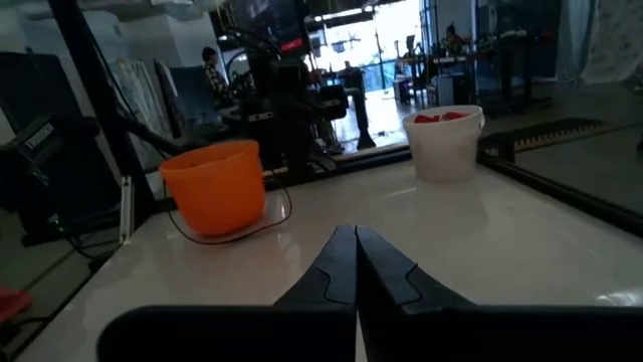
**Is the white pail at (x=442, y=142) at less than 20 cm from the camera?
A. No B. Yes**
A

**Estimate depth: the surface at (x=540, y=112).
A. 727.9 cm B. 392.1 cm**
B

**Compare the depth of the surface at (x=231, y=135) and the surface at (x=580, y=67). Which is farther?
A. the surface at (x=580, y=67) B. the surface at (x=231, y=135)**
A

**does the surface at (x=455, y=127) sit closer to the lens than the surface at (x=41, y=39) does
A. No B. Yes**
B

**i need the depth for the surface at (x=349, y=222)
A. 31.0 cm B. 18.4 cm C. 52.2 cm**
C

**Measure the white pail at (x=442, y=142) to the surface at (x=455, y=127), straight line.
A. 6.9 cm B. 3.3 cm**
B

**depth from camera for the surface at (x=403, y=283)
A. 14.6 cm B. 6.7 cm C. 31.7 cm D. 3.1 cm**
B

